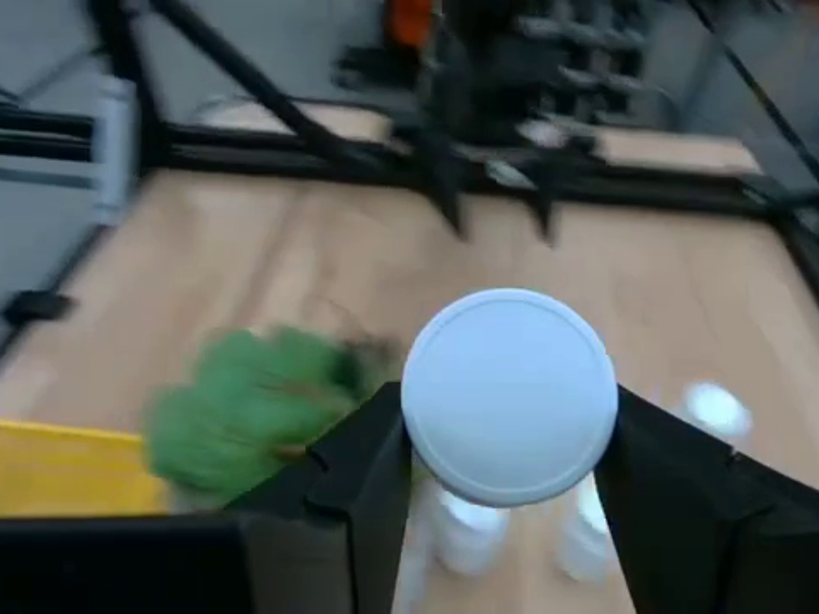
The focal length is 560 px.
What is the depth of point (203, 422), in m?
0.26
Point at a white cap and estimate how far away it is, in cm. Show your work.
Position in the image: (507, 389)
Edges: (491, 291), (527, 503)
Apparent size = sqrt((527 - 491)**2 + (503 - 291)**2) = 215 px
Actual size ~ 3.6 cm
Depth = focal length * actual size / apparent size = 560 * 3.6 / 215 = 9.4 cm
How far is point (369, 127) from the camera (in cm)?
76.0
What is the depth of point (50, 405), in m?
0.43
